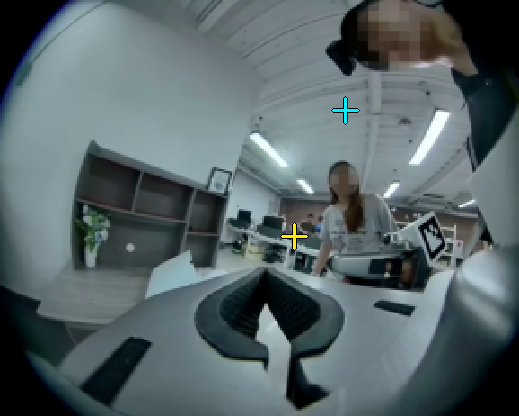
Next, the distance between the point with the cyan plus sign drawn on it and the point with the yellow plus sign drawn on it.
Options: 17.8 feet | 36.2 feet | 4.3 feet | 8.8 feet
8.8 feet
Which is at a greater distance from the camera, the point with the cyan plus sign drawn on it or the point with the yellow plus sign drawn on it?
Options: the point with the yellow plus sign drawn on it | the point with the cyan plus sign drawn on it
the point with the yellow plus sign drawn on it
